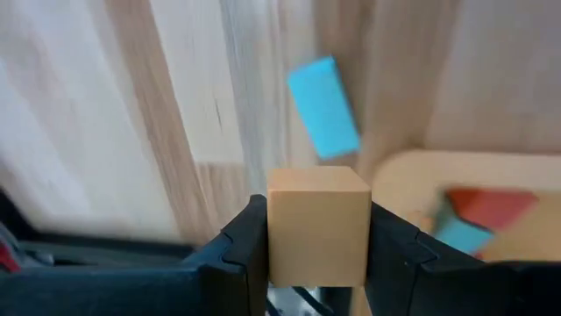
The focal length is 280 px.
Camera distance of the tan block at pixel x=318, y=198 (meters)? 0.077
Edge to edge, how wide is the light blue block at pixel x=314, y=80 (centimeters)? 3.0
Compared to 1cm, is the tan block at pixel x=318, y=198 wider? yes
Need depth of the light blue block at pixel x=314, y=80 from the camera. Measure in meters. 0.165
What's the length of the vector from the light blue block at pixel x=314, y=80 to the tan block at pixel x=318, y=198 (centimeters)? 10.5
